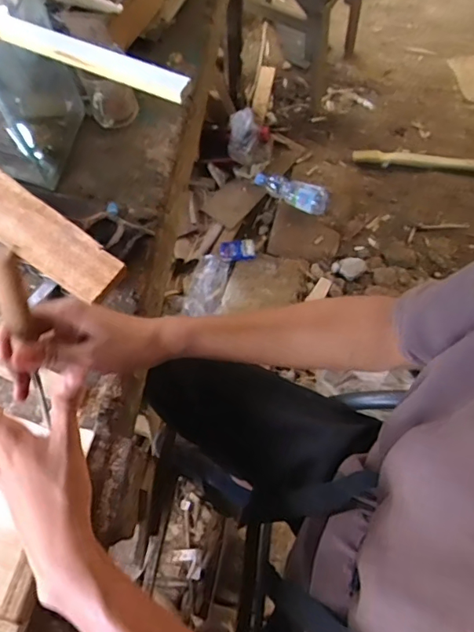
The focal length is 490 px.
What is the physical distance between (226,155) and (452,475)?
4.615ft

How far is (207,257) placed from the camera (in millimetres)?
1424

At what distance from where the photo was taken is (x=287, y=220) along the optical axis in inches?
59.42

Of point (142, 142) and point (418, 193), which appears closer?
point (142, 142)

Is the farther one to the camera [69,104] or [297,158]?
[297,158]

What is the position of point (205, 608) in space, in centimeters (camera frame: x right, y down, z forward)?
(-7.3, 64.1, 114.8)

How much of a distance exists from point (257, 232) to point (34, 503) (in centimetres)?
127.4

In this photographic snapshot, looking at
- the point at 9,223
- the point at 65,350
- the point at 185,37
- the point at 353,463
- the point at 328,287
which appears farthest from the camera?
the point at 328,287

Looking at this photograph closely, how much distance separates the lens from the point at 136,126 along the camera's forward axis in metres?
0.695

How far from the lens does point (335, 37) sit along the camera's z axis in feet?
6.235

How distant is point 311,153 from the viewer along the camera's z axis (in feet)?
5.390

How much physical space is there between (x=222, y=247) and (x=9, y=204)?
93.6 centimetres

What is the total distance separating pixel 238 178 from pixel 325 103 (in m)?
0.508

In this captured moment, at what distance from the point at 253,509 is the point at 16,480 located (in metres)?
0.464

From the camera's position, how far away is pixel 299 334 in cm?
46.5

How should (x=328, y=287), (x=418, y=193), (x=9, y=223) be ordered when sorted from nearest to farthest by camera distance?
(x=9, y=223)
(x=328, y=287)
(x=418, y=193)

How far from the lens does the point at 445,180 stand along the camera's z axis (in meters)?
1.613

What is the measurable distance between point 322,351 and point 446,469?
0.533ft

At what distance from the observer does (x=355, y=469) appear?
0.612 meters

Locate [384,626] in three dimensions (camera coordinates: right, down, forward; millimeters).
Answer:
(98, 206, 354)

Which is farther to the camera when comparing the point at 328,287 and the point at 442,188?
the point at 442,188

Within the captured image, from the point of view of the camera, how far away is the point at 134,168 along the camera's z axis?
0.665 metres

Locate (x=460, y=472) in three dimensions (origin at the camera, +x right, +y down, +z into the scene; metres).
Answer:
(0.135, 0.093, 0.315)
